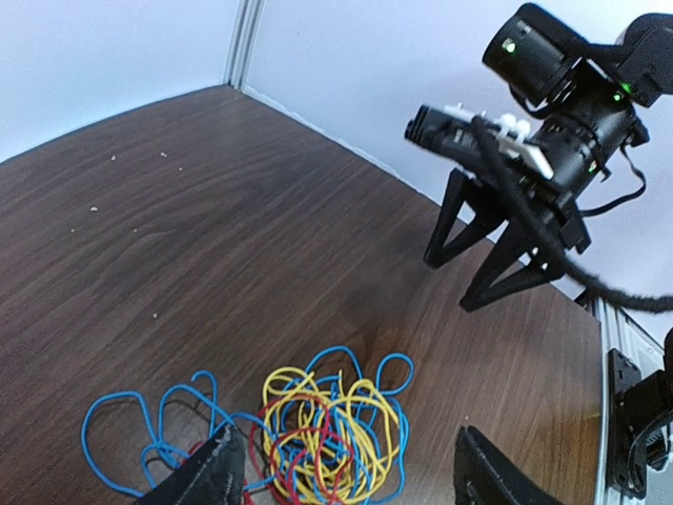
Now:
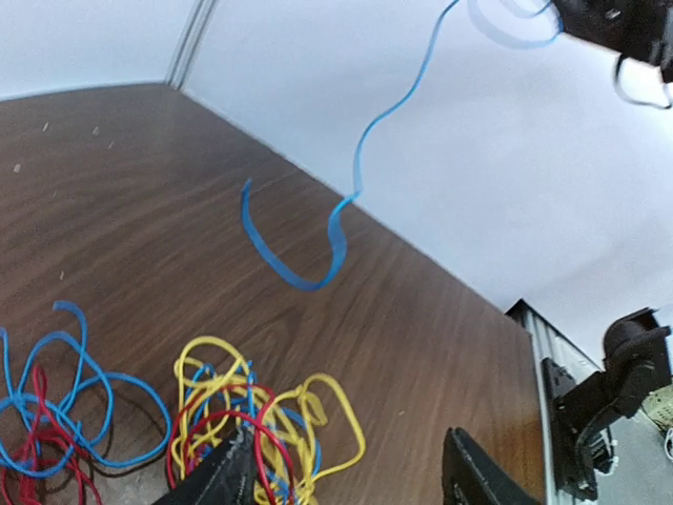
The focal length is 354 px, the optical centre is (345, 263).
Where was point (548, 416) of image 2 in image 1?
[608, 412]
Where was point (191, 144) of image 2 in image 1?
[260, 153]
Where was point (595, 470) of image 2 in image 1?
[648, 468]
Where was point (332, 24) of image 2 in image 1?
[386, 11]
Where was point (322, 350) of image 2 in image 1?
[396, 362]
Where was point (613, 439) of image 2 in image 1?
[671, 434]
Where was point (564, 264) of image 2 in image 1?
[636, 250]
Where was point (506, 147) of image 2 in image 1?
hidden
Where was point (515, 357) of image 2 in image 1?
[582, 349]
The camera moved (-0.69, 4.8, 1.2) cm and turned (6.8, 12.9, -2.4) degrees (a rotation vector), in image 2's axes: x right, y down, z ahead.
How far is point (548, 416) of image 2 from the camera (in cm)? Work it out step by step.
Match in image 1: (608, 412)
Lens distortion: too large to triangulate
Depth ~ 32.5 cm
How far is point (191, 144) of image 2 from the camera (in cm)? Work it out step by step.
Match in image 1: (260, 153)
Lens distortion: too large to triangulate
Depth ~ 37.7 cm
